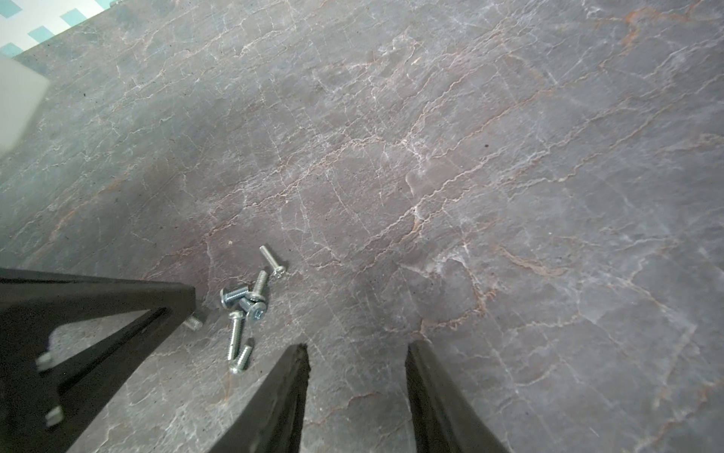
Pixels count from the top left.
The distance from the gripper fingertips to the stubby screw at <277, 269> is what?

Around 7.6 centimeters.

